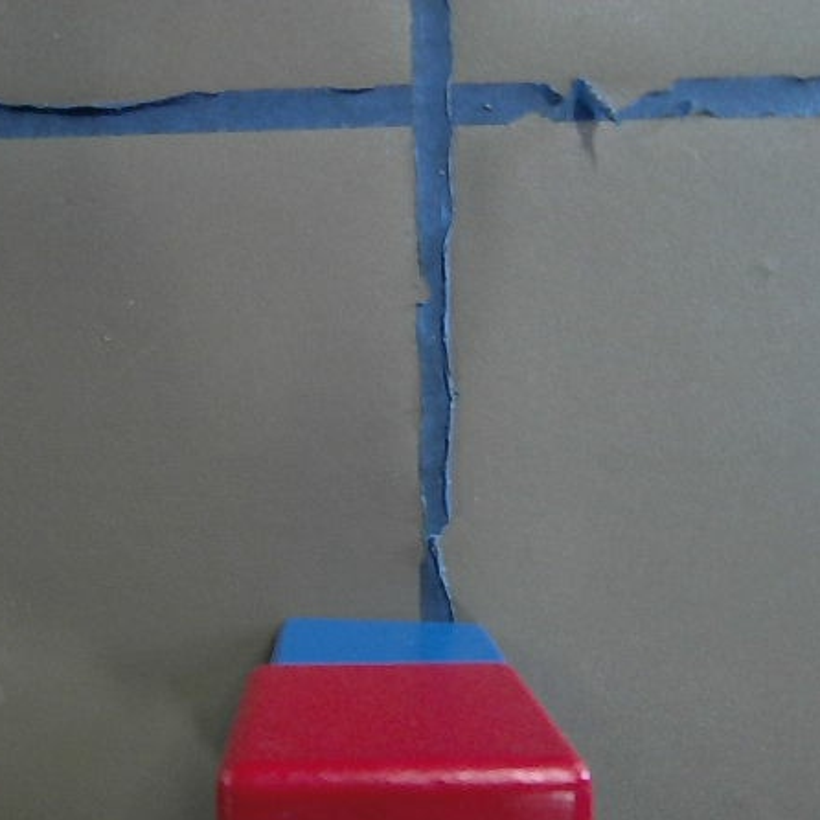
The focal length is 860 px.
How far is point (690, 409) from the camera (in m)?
0.212
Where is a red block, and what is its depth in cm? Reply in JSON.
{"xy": [370, 773], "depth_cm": 13.7}
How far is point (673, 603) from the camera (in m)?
0.214
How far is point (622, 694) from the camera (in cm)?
21.5
